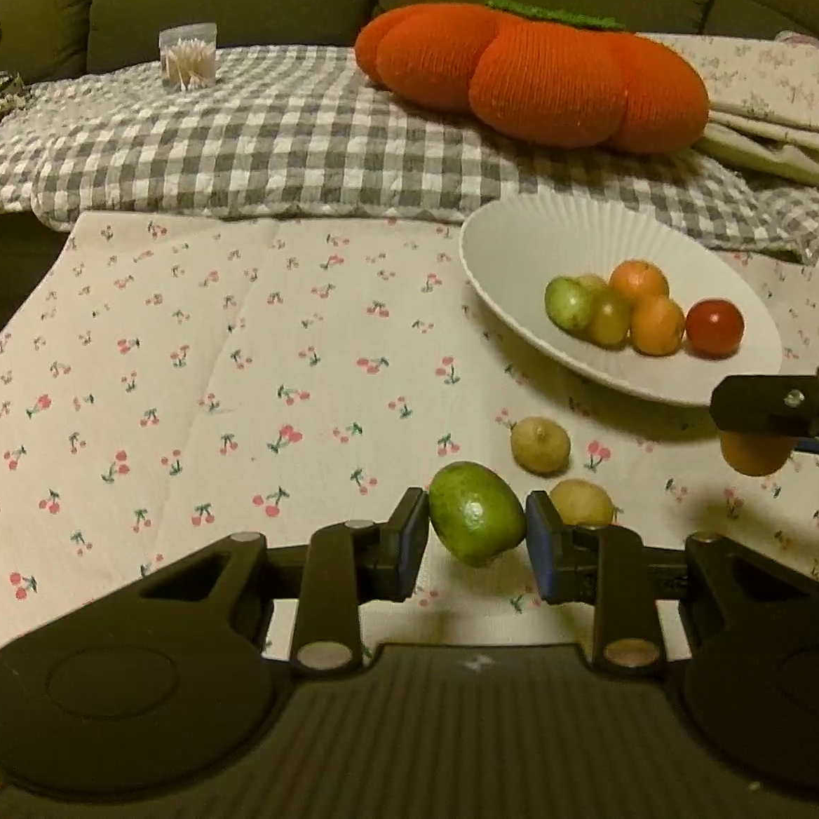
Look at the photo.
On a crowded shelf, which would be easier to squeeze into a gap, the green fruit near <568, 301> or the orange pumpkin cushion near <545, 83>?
the green fruit
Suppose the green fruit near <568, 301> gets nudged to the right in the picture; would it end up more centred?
no
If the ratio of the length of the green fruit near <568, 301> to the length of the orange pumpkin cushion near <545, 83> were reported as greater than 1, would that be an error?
yes
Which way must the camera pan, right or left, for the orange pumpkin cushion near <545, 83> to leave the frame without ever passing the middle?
left
